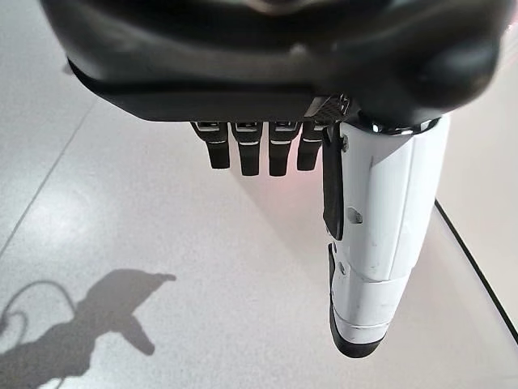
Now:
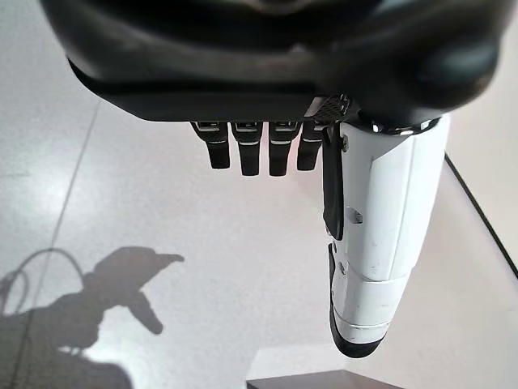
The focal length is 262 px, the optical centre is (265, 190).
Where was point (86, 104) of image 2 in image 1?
[53, 143]
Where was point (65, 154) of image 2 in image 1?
[18, 194]
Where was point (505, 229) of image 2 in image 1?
[498, 288]
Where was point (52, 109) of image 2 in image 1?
[15, 146]
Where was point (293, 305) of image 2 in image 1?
[252, 375]
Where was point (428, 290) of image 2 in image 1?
[414, 357]
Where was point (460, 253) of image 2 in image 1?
[451, 313]
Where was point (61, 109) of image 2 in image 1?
[26, 147]
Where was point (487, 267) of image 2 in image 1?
[481, 330]
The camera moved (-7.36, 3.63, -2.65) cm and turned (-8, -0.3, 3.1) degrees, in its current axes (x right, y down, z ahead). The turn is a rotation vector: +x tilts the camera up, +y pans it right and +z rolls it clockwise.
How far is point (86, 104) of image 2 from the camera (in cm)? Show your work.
Match in image 1: (53, 143)
Lens distortion: small
Without the rotation = (53, 143) rotated by (8, 0.3, -3.1) degrees = (45, 116)
Disparity in x = 45 − 86 = -41 px
Pixels from centre = 45 − 265 = -220 px
Depth = (focal length × move right − pixels from centre × move ahead) ÷ disparity = (262 × (-7.36) − (-220) × (-2.65)) ÷ (-41) = (-1928.32 − 583) ÷ (-41) = -2511.32 ÷ (-41) = 61.3 cm
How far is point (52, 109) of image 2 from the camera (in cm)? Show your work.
Match in image 1: (15, 146)
Lens distortion: small
Without the rotation = (15, 146) rotated by (8, 0.3, -3.1) degrees = (7, 122)
Disparity in x = 7 − 52 = -45 px
Pixels from centre = 7 − 265 = -258 px
Depth = (focal length × move right − pixels from centre × move ahead) ÷ disparity = (262 × (-7.36) − (-258) × (-2.65)) ÷ (-45) = (-1928.32 − 683.7) ÷ (-45) = -2612.02 ÷ (-45) = 58.0 cm
